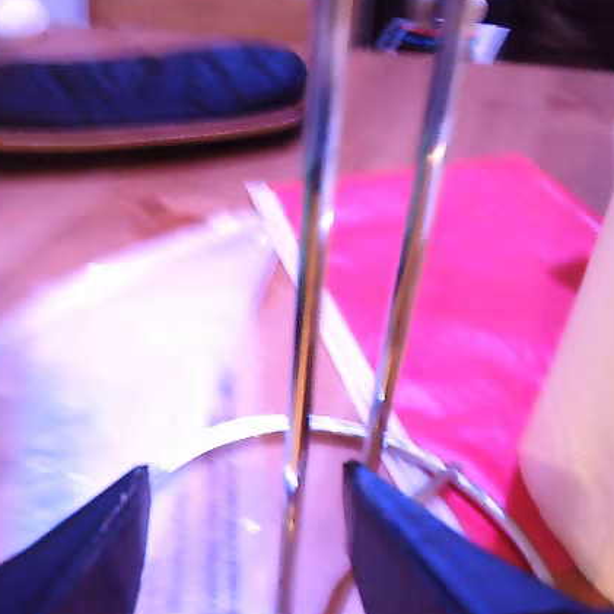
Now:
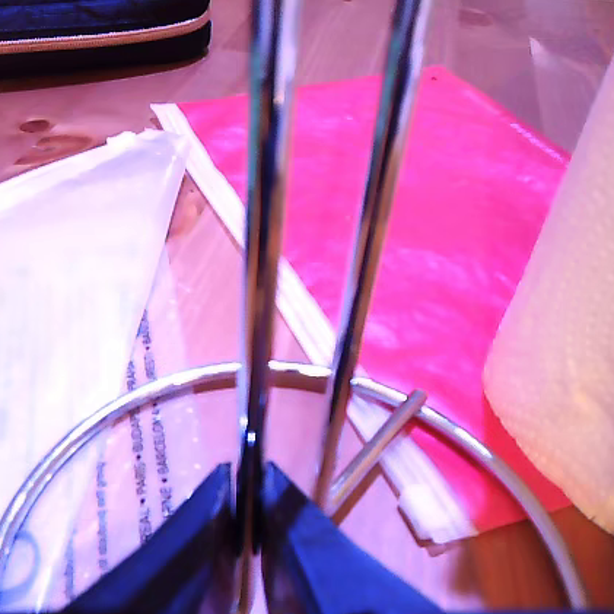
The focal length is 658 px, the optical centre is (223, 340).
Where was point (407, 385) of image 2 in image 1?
[448, 453]
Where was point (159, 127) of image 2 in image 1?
[253, 208]
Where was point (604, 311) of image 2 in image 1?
[598, 403]
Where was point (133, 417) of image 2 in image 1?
[210, 459]
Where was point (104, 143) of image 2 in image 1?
[207, 223]
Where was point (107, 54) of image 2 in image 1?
[217, 143]
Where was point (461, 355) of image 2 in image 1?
[500, 428]
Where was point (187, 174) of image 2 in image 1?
[274, 253]
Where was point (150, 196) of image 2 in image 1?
[242, 271]
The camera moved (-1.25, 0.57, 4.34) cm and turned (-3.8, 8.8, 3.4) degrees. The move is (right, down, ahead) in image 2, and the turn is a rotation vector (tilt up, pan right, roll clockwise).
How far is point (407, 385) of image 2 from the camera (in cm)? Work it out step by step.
In image 1: (448, 453)
Lens distortion: small
Without the rotation = (448, 453) rotated by (3.8, -8.8, -3.4) degrees = (343, 395)
Parallax in x = 343 - 407 = -64 px
Pixels from centre = 343 - 223 = 120 px
Depth = (focal length * move right - pixels from centre * move ahead) / parallax = (658 * (-1.25) - 120 * 4.34) / (-64) = (-822.5 - 520.8) / (-64) = -1343.3 / (-64) = 21.0 cm
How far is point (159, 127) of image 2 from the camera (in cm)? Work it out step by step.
In image 1: (253, 208)
Lens distortion: small
Without the rotation = (253, 208) rotated by (3.8, -8.8, -3.4) degrees = (142, 162)
Parallax in y = 162 - 127 = 35 px
Pixels from centre = 162 - 340 = -178 px
Depth = (focal length * move down - pixels from centre * move ahead) / parallax = (658 * 0.57 - (-178) * 4.34) / 35 = (375.06 - (-772.52)) / 35 = 1147.58 / 35 = 32.8 cm
